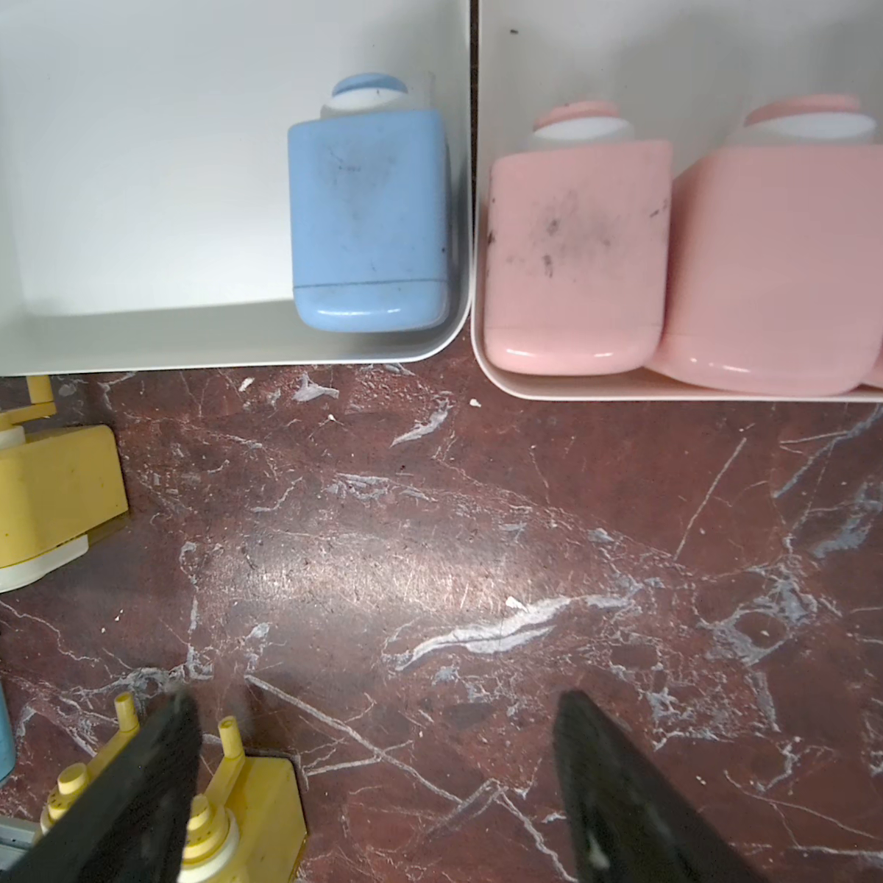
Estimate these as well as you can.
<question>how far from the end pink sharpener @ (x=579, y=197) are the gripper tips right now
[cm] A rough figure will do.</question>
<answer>14 cm</answer>
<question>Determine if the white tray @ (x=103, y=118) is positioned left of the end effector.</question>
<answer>yes</answer>
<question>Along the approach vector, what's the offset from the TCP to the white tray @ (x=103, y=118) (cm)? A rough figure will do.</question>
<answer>24 cm</answer>
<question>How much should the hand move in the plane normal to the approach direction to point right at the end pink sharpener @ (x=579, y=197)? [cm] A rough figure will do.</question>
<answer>6 cm right / 8 cm up</answer>
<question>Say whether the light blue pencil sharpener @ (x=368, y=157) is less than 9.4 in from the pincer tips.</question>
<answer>yes</answer>
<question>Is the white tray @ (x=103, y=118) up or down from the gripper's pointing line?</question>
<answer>up</answer>
